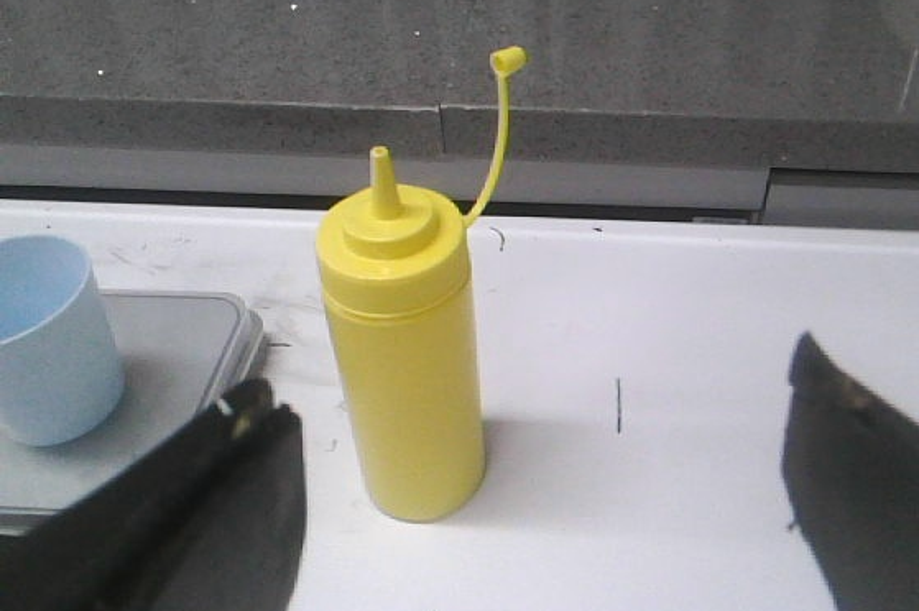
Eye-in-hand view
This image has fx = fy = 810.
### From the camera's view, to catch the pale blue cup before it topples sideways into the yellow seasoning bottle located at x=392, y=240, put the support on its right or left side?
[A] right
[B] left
A

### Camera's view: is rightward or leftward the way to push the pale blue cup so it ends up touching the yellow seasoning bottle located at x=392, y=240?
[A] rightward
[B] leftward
A

